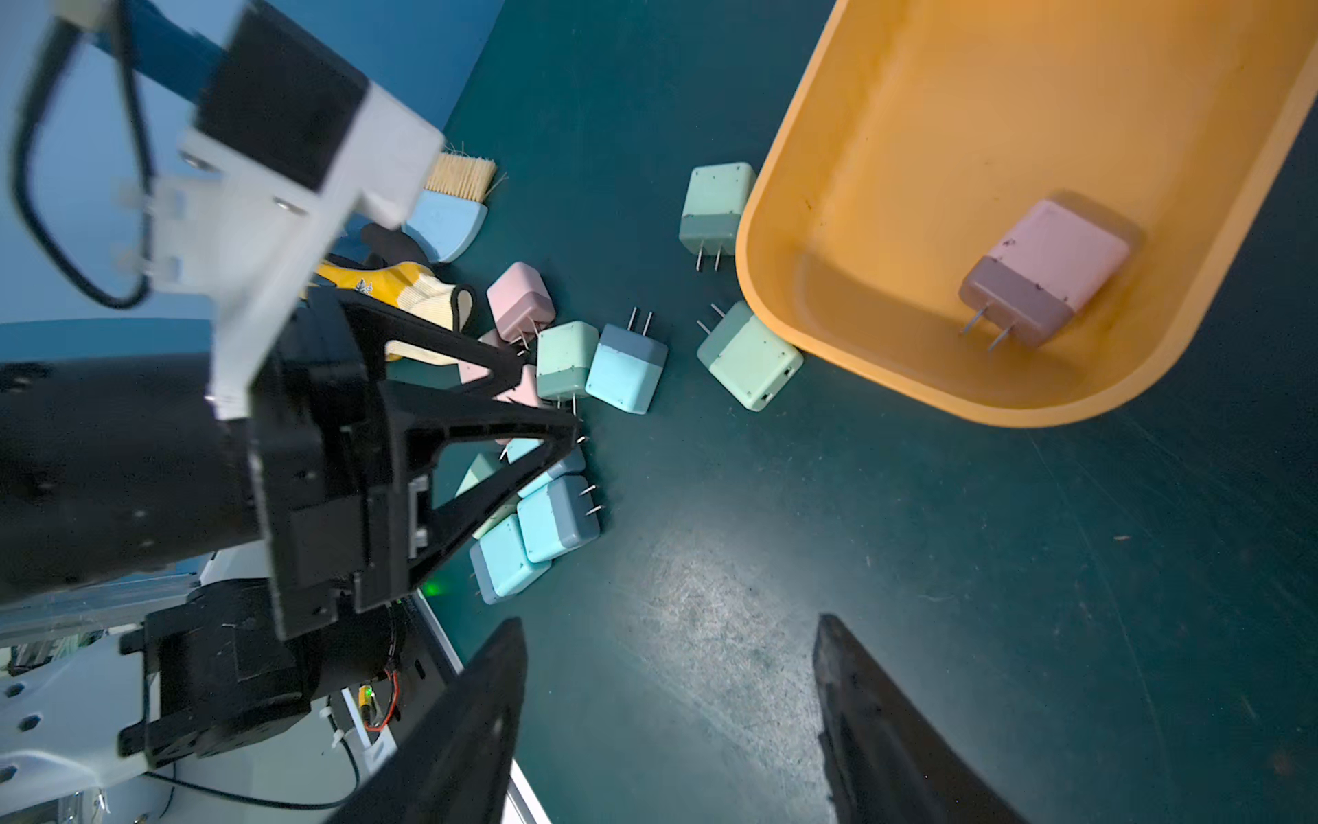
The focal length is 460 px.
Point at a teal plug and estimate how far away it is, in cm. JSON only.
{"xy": [752, 362], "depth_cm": 25.6}
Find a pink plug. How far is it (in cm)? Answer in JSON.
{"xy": [519, 296], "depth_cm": 35.0}
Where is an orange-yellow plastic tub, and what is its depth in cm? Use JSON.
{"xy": [963, 110], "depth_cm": 24.7}
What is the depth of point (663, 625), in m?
0.28
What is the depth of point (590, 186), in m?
0.37
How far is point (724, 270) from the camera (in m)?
0.30
